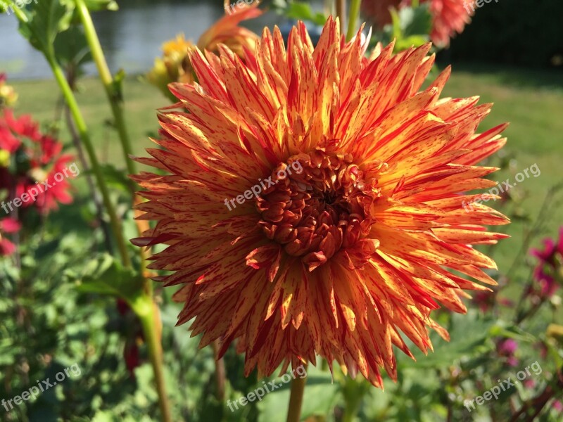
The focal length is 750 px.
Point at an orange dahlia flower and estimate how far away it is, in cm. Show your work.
Pixel: (324, 212)
Edge pixels: (136, 178), (507, 221)
Size in the image = sqrt((507 - 136)**2 + (221 - 178)**2) = 373 px
Actual size ~ 15.7 cm
Distance from the camera = focal length * actual size / size in the image = 750 * 15.7 / 373 = 31.6 cm
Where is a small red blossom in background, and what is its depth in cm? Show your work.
Pixel: (131, 337)
Edge pixels: (126, 302), (134, 377)
Size in the image = sqrt((134 - 126)**2 + (377 - 302)**2) = 75 px
Actual size ~ 4.5 cm
Distance from the camera = focal length * actual size / size in the image = 750 * 4.5 / 75 = 45.0 cm
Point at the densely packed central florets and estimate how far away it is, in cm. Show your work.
Pixel: (317, 206)
Edge pixels: (269, 238), (362, 175)
Size in the image = sqrt((362 - 269)**2 + (238 - 175)**2) = 112 px
Actual size ~ 4.9 cm
Distance from the camera = focal length * actual size / size in the image = 750 * 4.9 / 112 = 32.8 cm
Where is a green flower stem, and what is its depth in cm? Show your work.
Pixel: (92, 157)
Edge pixels: (50, 54), (130, 267)
Size in the image = sqrt((130 - 50)**2 + (267 - 54)**2) = 228 px
Actual size ~ 10.7 cm
Distance from the camera = focal length * actual size / size in the image = 750 * 10.7 / 228 = 35.2 cm
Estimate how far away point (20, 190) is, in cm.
53.3
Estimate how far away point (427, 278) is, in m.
0.308
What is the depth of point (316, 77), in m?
0.308
